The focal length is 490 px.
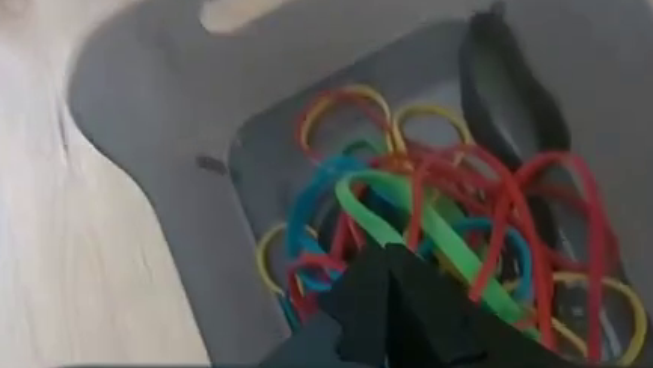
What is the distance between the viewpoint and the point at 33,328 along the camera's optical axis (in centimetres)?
22.0

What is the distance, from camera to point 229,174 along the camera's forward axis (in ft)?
0.679

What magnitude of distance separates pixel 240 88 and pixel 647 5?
0.524 ft

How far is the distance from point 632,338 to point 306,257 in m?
0.115

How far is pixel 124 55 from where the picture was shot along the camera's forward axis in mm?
142

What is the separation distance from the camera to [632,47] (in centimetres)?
17.9

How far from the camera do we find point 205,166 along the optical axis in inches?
8.20

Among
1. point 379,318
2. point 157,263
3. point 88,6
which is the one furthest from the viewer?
point 88,6

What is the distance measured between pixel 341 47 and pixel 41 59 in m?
0.152

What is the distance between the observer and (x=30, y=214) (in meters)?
0.230

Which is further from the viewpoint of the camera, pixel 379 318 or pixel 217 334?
pixel 217 334

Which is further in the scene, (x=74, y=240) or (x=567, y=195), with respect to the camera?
(x=74, y=240)

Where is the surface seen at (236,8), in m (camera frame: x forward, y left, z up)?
(0.221, 0.040, 0.078)

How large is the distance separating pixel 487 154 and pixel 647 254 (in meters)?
0.064

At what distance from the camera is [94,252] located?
219 millimetres

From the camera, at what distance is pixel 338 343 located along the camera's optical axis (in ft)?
0.211

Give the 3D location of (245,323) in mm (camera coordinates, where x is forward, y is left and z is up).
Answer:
(197, 33, -56)

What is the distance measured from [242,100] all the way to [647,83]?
0.156 metres

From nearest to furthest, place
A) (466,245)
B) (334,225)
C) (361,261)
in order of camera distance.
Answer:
(361,261)
(466,245)
(334,225)

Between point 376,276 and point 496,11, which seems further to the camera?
point 496,11

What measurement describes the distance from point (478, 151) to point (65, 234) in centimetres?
18.5

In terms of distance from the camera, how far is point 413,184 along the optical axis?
170mm

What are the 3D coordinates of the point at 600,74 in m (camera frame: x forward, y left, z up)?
(0.180, -0.101, 0.040)
